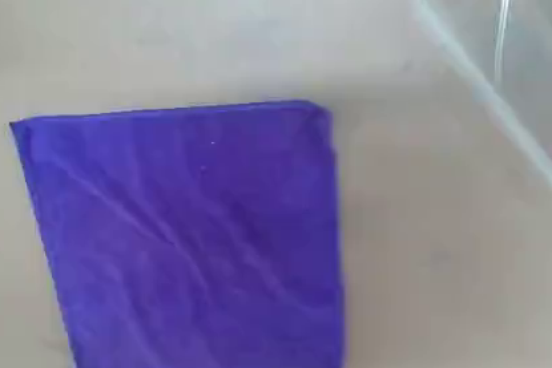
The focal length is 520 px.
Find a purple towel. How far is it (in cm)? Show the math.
Pixel: (189, 221)
Edges: (47, 256), (337, 238)
Size in pixels = sqrt((337 - 47)^2 + (256 - 238)^2) = 291 px
Actual size: about 28.8 cm
Distance = focal length * actual size / size in pixels = 520 * 28.8 / 291 = 51.5 cm
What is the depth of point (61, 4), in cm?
42.2
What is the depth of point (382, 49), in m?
0.429
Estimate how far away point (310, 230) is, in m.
0.492
